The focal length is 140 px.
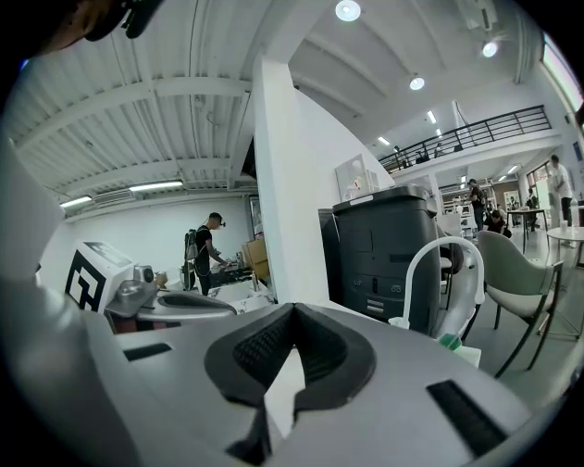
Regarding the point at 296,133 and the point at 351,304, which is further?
the point at 351,304

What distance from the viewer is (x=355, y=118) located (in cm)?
432.7

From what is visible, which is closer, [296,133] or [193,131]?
[296,133]

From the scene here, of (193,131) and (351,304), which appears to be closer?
(351,304)

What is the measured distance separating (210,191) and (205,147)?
144.8 centimetres

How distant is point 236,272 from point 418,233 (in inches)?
65.86

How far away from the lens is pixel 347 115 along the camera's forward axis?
4.18 meters

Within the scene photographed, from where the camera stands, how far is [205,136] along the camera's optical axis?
1.74 metres

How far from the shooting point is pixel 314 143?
1889 mm

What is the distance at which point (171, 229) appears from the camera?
9.570 feet

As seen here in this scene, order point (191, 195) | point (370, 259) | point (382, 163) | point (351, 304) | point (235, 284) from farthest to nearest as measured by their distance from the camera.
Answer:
1. point (382, 163)
2. point (191, 195)
3. point (235, 284)
4. point (351, 304)
5. point (370, 259)

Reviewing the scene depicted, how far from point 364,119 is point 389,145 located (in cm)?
141.6

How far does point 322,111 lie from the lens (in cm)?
213.5

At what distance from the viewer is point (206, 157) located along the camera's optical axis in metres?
2.29

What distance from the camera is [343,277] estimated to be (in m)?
0.84

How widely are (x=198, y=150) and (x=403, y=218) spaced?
2.94 metres

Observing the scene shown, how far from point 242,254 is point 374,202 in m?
1.82

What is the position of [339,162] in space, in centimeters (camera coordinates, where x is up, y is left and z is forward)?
(120.0, -79.4, 213.9)

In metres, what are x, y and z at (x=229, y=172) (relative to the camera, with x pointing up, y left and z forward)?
(1.268, 1.321, 2.654)

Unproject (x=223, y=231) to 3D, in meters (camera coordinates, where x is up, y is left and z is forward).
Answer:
(0.058, 1.744, 3.359)

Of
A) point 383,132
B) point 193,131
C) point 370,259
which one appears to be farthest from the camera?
point 383,132

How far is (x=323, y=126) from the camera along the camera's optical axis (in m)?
2.06

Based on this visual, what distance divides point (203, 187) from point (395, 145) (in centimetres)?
675.8
